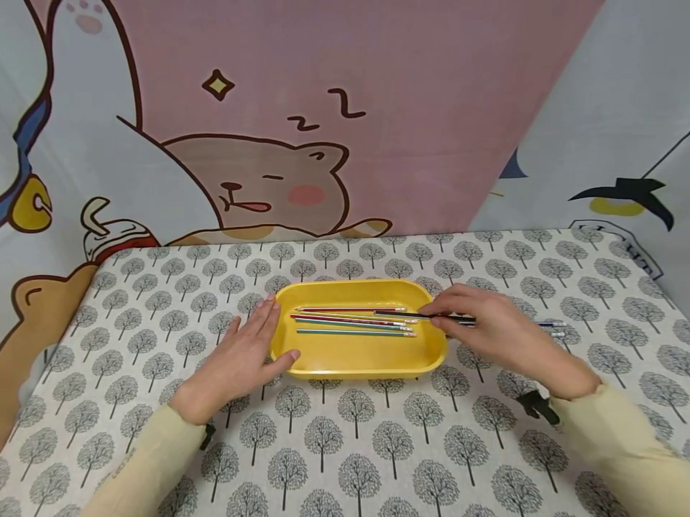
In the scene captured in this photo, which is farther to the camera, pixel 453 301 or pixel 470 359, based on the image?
pixel 470 359

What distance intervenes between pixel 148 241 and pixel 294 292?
1.201ft

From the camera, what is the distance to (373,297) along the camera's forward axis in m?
0.59

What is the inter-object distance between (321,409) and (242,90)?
0.49 meters

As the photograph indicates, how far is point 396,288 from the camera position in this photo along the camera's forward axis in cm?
58.8

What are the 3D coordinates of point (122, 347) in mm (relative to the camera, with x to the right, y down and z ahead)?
(-375, 168, 521)

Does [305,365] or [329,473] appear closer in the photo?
[329,473]

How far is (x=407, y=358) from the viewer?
51.8cm

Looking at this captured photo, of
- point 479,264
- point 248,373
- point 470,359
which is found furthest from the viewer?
point 479,264

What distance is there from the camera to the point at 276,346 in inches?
20.78

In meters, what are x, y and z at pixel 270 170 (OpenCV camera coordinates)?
(-0.122, -0.159, 0.542)

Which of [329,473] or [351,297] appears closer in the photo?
[329,473]

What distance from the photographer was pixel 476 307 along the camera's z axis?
38.7cm

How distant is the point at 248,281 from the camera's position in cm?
62.4

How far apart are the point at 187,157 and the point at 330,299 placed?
34.6 cm

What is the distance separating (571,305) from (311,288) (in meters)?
0.42

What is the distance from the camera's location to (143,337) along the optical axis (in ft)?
1.75

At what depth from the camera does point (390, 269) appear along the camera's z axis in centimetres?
65.3

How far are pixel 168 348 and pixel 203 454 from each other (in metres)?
0.19

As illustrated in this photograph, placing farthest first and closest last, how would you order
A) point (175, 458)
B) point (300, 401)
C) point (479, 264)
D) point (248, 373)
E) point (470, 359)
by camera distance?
point (479, 264) > point (470, 359) > point (300, 401) > point (248, 373) > point (175, 458)

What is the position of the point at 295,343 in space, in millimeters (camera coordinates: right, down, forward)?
(-80, 151, 533)

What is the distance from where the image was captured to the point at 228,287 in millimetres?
612

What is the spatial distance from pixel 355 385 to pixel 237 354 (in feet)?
0.61
